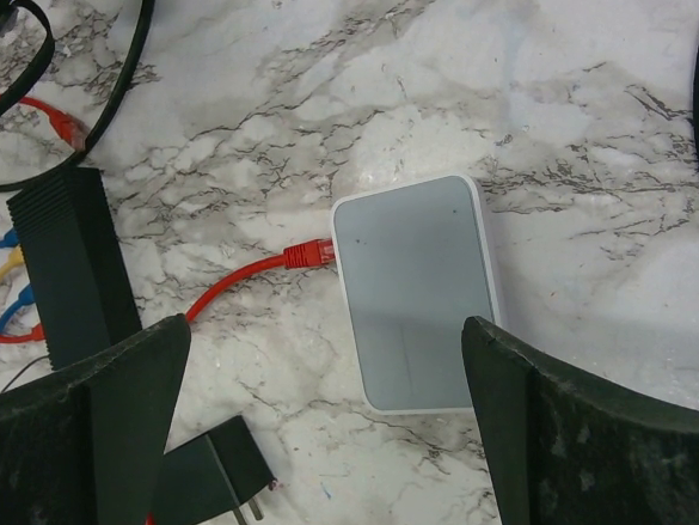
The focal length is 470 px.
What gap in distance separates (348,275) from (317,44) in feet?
0.403

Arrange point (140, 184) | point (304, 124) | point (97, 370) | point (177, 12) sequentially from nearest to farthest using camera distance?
1. point (97, 370)
2. point (304, 124)
3. point (177, 12)
4. point (140, 184)

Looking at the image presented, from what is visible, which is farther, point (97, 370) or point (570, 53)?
point (570, 53)

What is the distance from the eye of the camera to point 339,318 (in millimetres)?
250

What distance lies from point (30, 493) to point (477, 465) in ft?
0.651

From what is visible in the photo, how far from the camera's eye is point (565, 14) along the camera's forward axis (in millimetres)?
196

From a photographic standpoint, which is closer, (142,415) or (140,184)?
(142,415)

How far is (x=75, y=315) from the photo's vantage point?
299mm

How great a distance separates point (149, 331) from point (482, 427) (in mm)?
95

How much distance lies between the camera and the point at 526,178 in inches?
8.14

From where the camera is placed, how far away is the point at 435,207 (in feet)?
0.661

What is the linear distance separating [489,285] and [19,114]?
36.7 cm

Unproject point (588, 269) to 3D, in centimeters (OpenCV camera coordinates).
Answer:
(10.1, 0.3, 19.9)

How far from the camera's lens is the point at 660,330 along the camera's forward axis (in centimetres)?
19.0

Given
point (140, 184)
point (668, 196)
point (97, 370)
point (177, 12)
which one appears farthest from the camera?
point (140, 184)

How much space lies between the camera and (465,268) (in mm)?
198

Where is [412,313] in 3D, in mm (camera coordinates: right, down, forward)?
(28, 23, 209)

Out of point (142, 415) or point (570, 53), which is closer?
point (142, 415)

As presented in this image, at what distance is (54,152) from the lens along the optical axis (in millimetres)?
337

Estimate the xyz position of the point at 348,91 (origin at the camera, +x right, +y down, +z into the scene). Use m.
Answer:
(-0.001, -0.087, 0.238)

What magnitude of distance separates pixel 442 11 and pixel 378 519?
0.257 metres

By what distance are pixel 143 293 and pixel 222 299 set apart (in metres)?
0.066

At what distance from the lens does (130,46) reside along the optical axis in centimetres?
29.4
